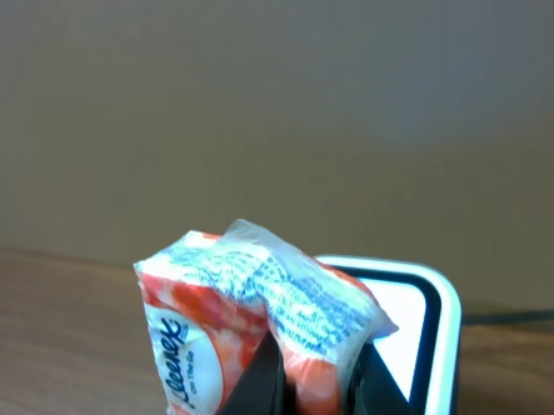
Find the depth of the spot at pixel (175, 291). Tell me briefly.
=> Depth: 98 mm.
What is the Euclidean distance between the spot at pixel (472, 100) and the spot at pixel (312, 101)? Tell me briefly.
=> 91 mm or so.
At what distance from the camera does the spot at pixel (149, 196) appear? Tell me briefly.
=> Maybe 363 mm.
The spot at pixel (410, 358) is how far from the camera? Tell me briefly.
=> Estimated at 160 mm.
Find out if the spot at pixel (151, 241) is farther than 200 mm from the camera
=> Yes.
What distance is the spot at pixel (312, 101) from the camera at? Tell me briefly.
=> Looks like 242 mm.
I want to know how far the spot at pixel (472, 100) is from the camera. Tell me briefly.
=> It's 196 mm away.
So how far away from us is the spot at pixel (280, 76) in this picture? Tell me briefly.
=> It's 245 mm away.
